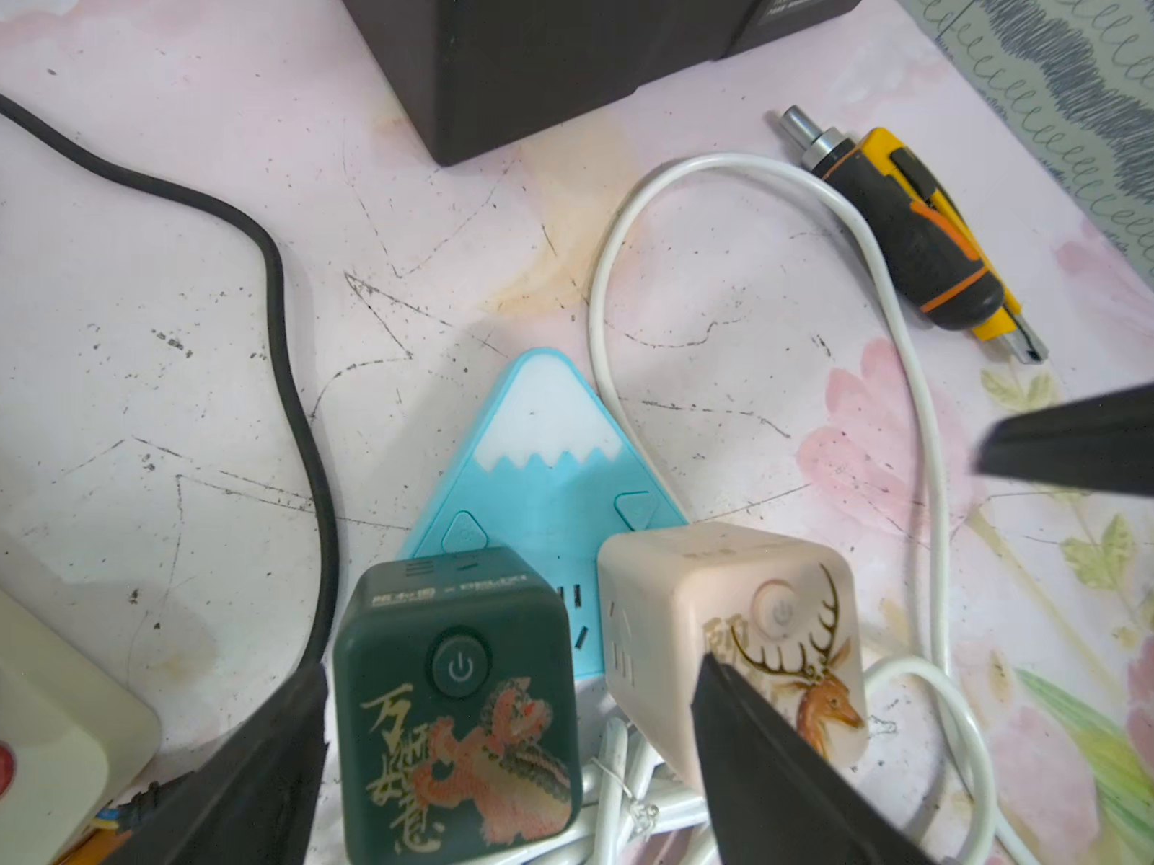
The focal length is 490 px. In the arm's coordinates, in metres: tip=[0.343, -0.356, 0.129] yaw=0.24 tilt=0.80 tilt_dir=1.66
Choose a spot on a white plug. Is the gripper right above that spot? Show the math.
White plug: at (736, 592)
Going straight down, the gripper lands at: (501, 679)
Error right in the image ≈ 0.061 m
Error up in the image ≈ 0.018 m
Image right, in the arm's axes = (cos(yaw), sin(yaw)) = (cos(0.24), sin(0.24)) = (0.971, 0.238)
Image up, in the arm's axes = (-sin(yaw), cos(yaw)) = (-0.238, 0.971)
Move = error right × image right + error up × image up = 0.061 × (0.971, 0.238) + 0.018 × (-0.238, 0.971) = (0.055, 0.032) m
Goal = tip + move = (0.343, -0.356) + (0.055, 0.032) = (0.398, -0.324) m
Distance to move = √(0.055² + 0.032²) = 0.064 m
Lined up (within 0.02 m)? 0.064 ≥ 0.02, so no
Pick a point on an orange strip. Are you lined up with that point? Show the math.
Orange strip: at (981, 272)
Going straight down, the gripper lands at: (501, 679)
Error right in the image ≈ 0.259 m
Error up in the image ≈ 0.166 m
Image right, in the arm's axes = (cos(yaw), sin(yaw)) = (cos(0.24), sin(0.24)) = (0.971, 0.238)
Image up, in the arm's axes = (-sin(yaw), cos(yaw)) = (-0.238, 0.971)
Move = error right × image right + error up × image up = 0.259 × (0.971, 0.238) + 0.166 × (-0.238, 0.971) = (0.212, 0.223) m
Goal = tip + move = (0.343, -0.356) + (0.212, 0.223) = (0.555, -0.133) m
Distance to move = √(0.212² + 0.223²) = 0.308 m
Lined up (within 0.02 m)? 0.308 ≥ 0.02, so no
